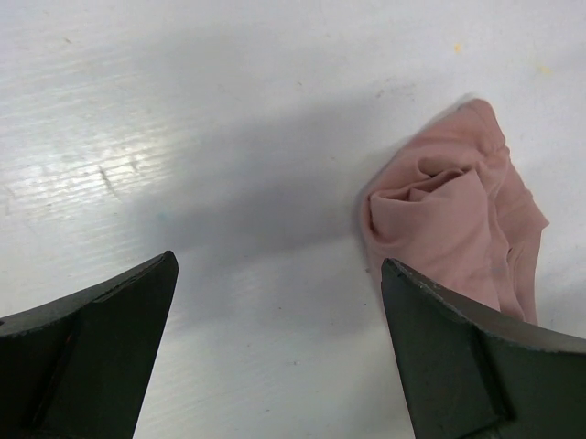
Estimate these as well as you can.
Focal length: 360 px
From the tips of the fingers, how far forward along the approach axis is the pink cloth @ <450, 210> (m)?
0.056m.
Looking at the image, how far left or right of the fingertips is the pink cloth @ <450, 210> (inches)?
3.8in to the right.
